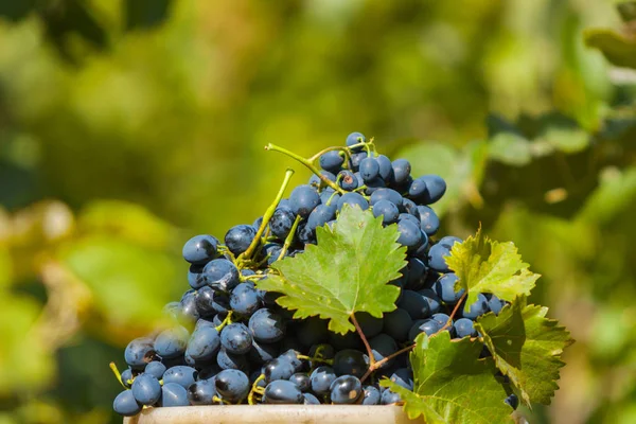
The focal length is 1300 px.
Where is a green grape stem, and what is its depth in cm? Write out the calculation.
Pixel: (306, 164)
Edges: (269, 143), (343, 191)
Apparent span = √((343 − 269)² + (191 − 143)²) = 88 px
True span ≈ 5.0 cm
Depth = focal length × true span ÷ apparent span = 1300 × 5.0 ÷ 88 = 73.9 cm
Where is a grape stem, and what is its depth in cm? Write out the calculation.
Pixel: (267, 216)
Edges: (246, 258), (292, 170)
Apparent span = √((292 − 246)² + (258 − 170)²) = 99 px
True span ≈ 5.6 cm
Depth = focal length × true span ÷ apparent span = 1300 × 5.6 ÷ 99 = 73.5 cm
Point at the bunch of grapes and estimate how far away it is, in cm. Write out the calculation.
Pixel: (284, 346)
Edges: (116, 403), (437, 228)
Apparent span = √((437 − 116)² + (403 − 228)²) = 366 px
True span ≈ 20.2 cm
Depth = focal length × true span ÷ apparent span = 1300 × 20.2 ÷ 366 = 71.7 cm
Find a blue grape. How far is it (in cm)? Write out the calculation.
Pixel: (282, 393)
Edges: (265, 392), (304, 398)
Apparent span = √((304 − 265)² + (398 − 392)²) = 39 px
True span ≈ 2.0 cm
Depth = focal length × true span ÷ apparent span = 1300 × 2.0 ÷ 39 = 66.7 cm
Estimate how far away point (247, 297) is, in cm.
70.9
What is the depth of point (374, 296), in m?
0.689
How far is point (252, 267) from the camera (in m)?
0.743
